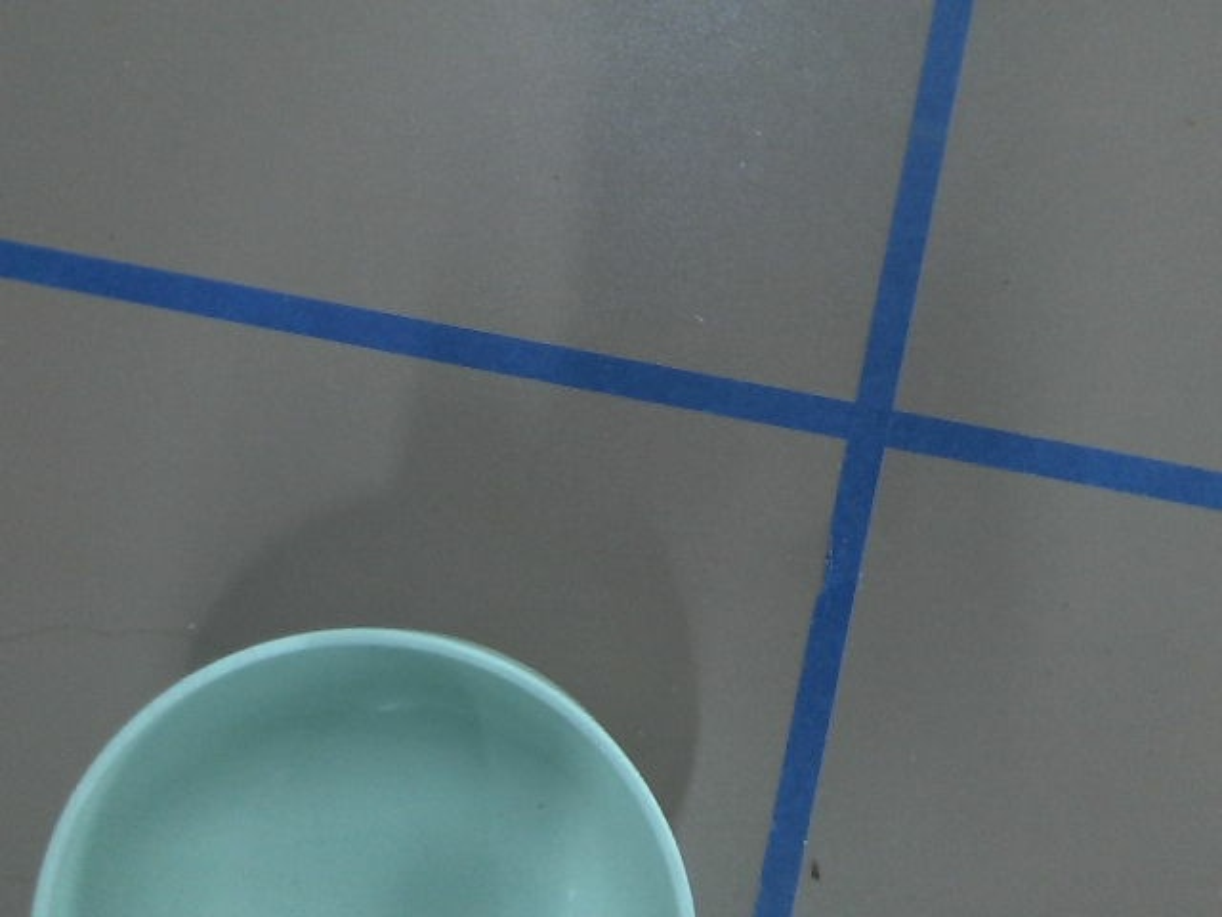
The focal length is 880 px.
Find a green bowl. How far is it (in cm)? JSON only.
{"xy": [329, 772], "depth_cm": 22.4}
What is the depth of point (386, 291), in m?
0.235
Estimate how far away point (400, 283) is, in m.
0.235
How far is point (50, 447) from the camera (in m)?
0.235
